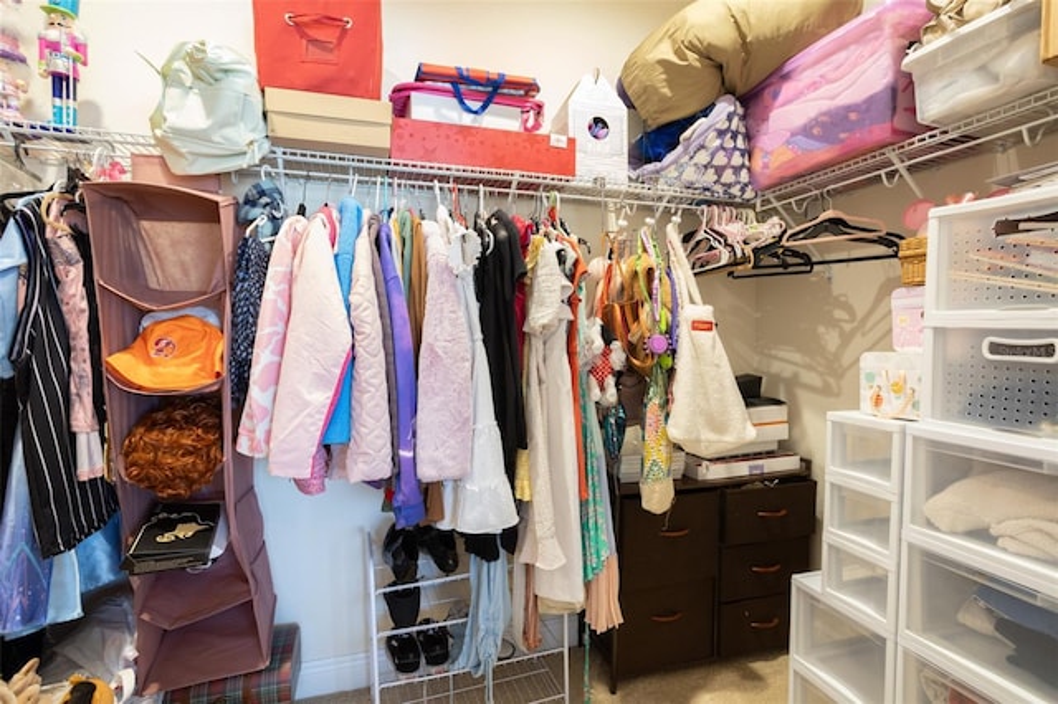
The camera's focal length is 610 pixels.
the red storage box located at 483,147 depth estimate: 161.5 centimeters
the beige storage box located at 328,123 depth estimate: 148.8 centimeters
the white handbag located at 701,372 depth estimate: 156.2 centimeters
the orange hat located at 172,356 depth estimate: 138.8 centimeters
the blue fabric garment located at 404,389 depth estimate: 134.2 centimeters
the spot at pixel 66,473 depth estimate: 128.1 centimeters
